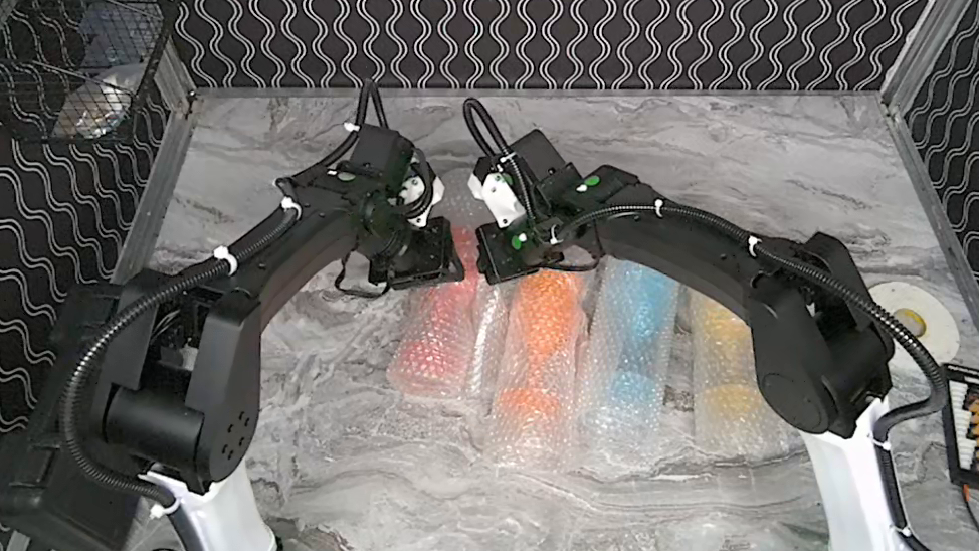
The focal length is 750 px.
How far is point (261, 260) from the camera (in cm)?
55.9
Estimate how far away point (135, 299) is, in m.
0.498
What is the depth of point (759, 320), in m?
0.539
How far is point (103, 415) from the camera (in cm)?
49.6
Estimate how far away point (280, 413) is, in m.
0.902
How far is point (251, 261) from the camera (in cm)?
54.7
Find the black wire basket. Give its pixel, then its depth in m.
(63, 36), 0.950 m
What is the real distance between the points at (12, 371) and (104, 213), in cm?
25.4
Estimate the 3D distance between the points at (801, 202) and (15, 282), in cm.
102.5
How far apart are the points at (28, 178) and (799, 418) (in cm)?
85.3
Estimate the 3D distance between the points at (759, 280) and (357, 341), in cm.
56.3
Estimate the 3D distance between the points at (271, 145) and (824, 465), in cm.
87.7
